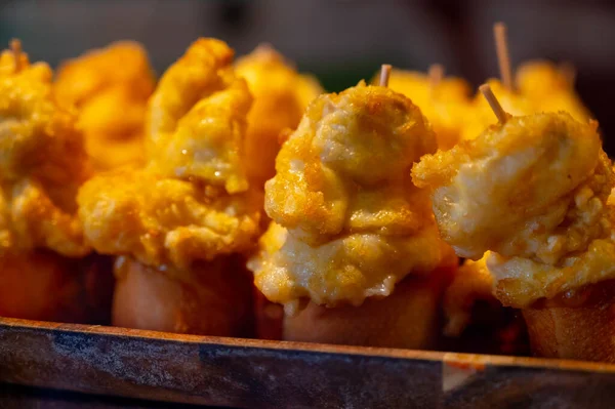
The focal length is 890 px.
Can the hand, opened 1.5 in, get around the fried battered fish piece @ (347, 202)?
no
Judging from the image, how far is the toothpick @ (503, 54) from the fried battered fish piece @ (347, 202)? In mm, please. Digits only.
88
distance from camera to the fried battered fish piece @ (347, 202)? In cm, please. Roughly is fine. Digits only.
26
